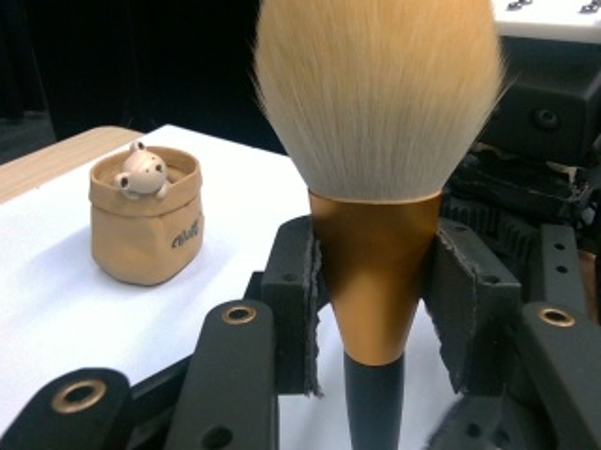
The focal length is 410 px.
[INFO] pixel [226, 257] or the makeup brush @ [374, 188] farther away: pixel [226, 257]
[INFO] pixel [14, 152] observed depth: 1876 millimeters
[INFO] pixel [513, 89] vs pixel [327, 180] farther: pixel [513, 89]
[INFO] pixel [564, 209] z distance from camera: 124 millimeters
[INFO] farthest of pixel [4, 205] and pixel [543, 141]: pixel [4, 205]
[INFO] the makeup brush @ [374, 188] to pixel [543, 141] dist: 90 millimeters
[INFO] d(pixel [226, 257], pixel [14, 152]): 1960 millimeters
